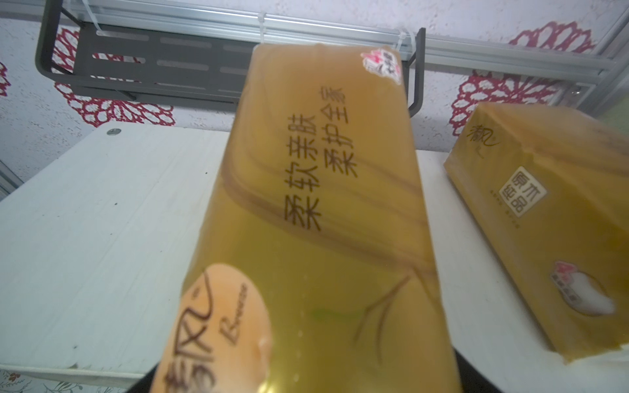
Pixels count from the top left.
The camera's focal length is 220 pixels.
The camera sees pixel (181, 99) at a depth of 0.310 meters.
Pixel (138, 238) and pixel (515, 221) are 0.256 meters apart.
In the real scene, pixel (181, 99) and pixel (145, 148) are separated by 0.128 meters, point to point.
